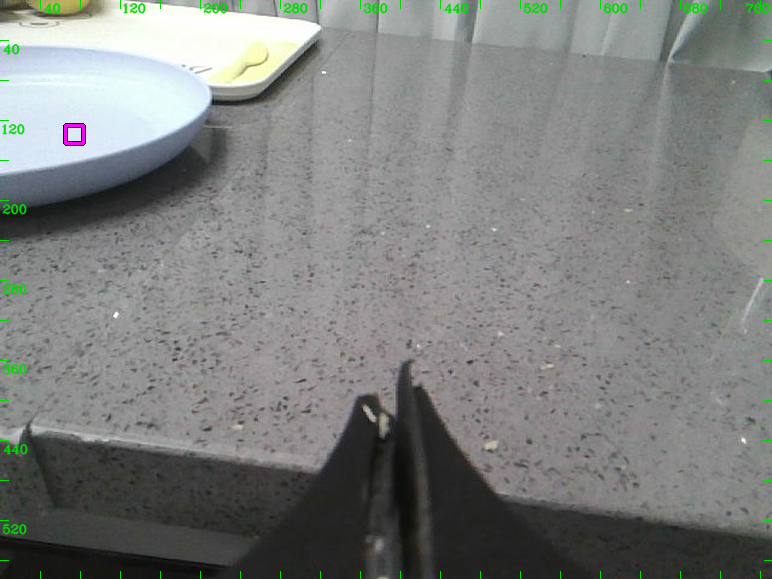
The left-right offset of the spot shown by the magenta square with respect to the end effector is 7.5 in to the left.
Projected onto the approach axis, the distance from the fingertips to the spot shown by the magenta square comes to 10.6 in.
